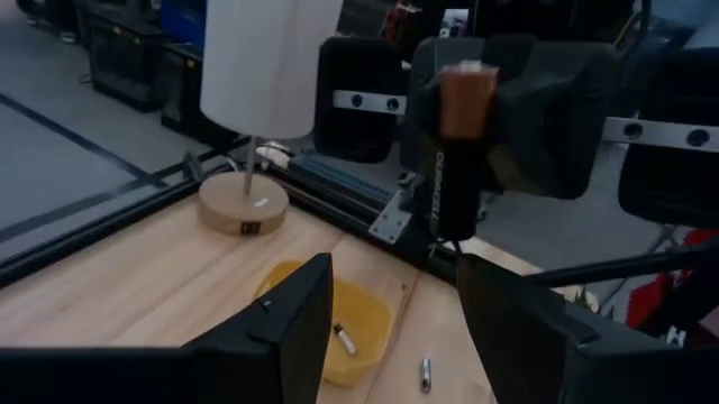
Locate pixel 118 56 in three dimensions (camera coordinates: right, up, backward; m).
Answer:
(-1.609, 0.984, -2.381)

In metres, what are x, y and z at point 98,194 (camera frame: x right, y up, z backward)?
(-1.264, 0.051, -1.729)

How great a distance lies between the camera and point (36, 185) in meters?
1.653

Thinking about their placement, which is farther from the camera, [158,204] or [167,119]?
[167,119]

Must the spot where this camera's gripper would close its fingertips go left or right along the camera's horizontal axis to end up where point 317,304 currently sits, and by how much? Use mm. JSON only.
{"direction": "left", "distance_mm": 20}

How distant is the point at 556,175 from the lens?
0.423 ft

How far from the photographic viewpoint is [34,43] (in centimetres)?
284.3

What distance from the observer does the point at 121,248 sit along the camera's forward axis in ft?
1.516

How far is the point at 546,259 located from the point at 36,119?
3.074 m

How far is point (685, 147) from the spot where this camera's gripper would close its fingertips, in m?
0.118

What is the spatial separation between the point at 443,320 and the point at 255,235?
30.9 centimetres

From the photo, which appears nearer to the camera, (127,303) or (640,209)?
(640,209)

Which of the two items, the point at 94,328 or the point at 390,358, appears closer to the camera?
the point at 94,328

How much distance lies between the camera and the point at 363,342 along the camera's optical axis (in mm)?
446

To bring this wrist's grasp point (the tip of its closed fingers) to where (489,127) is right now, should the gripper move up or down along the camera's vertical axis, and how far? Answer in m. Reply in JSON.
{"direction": "up", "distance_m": 0.039}

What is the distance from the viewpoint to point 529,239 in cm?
229.7

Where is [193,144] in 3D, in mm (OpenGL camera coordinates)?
(-1096, 399, -2363)

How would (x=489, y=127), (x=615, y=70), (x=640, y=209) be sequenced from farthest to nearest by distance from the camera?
(x=640, y=209) > (x=615, y=70) > (x=489, y=127)

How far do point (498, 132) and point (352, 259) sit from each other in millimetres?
503

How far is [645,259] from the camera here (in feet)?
1.552

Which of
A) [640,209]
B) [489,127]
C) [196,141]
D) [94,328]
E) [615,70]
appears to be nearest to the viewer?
[489,127]

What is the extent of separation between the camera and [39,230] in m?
1.461

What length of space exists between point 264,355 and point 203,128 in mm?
2581

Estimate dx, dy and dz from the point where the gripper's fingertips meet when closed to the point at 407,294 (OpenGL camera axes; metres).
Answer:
(0.059, -0.116, -0.443)

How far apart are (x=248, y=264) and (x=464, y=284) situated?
450 mm

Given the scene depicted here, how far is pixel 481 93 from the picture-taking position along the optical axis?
0.295 ft

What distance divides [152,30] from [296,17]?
255.7 centimetres
